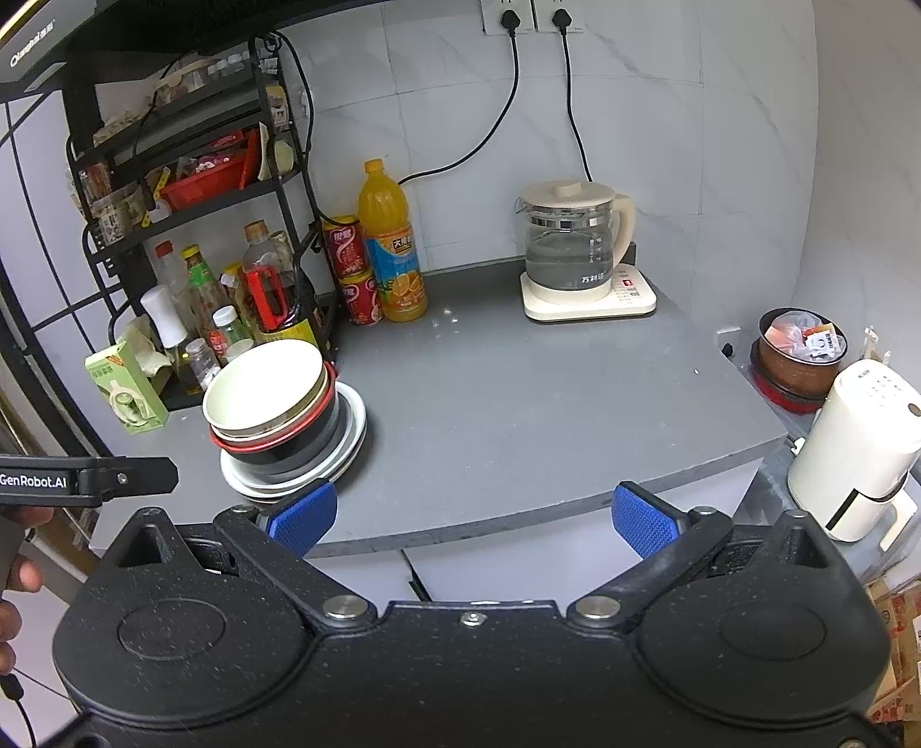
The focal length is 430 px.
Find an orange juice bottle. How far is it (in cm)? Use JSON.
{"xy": [381, 201], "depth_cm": 61.6}
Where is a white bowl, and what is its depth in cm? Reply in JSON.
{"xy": [260, 385], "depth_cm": 47.6}
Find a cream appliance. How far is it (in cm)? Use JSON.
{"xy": [570, 248], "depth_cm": 61.0}
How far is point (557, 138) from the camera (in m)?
0.66
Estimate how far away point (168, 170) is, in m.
0.50
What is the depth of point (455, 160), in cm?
66.8
